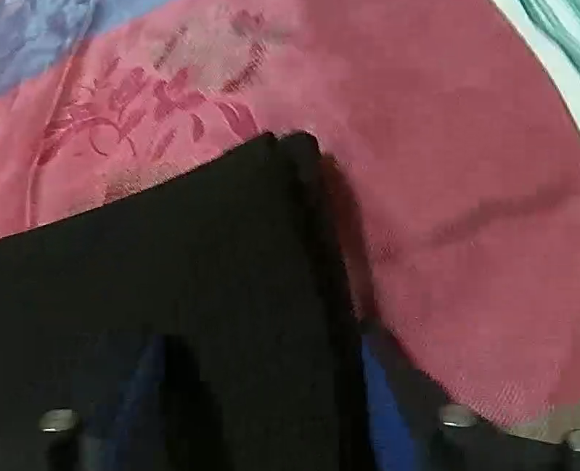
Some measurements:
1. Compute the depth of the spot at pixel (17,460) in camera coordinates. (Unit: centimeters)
5.7 centimeters
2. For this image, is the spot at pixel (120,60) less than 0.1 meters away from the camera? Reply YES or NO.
NO
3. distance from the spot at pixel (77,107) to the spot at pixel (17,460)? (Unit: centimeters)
18.7 centimeters
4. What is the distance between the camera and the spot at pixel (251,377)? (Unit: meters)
0.105 meters
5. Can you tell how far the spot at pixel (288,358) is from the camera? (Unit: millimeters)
104 millimeters
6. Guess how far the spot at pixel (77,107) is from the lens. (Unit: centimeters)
20.1 centimeters
